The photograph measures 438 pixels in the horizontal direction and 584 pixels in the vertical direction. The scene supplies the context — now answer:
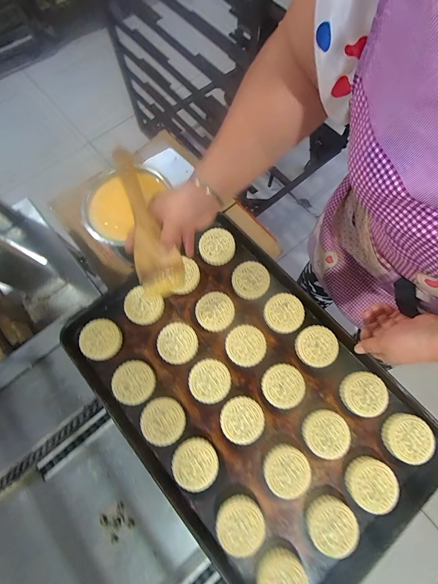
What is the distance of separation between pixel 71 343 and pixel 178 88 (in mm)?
1442

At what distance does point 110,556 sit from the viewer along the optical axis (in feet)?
1.505

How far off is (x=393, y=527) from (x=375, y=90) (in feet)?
1.855

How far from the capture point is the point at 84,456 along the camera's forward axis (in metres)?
0.502

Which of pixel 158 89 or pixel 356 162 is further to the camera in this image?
pixel 158 89

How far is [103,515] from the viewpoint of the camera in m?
0.478

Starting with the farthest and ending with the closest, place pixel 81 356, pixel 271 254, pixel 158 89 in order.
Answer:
pixel 158 89, pixel 271 254, pixel 81 356

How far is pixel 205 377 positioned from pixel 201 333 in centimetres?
8.6

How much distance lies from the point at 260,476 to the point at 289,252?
1.055m

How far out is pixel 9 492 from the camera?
18.85 inches

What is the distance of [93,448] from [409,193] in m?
0.592

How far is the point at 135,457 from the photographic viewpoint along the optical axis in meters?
0.497

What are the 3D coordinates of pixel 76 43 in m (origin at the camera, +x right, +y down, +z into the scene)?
(-1.059, -1.847, 2.086)

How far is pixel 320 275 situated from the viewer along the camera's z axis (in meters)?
0.653

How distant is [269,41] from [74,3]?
2.521 metres

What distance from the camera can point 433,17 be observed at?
6.31 inches

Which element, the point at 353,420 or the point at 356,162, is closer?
the point at 356,162

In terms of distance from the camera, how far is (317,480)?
1.500ft

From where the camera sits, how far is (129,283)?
557 mm

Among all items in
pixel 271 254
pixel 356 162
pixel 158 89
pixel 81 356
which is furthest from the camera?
pixel 158 89

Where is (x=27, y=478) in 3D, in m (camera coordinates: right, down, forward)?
(-0.332, 0.324, 0.487)

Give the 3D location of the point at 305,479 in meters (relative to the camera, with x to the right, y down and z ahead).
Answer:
(0.135, 0.292, 0.438)

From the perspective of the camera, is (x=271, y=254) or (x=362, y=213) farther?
(x=271, y=254)
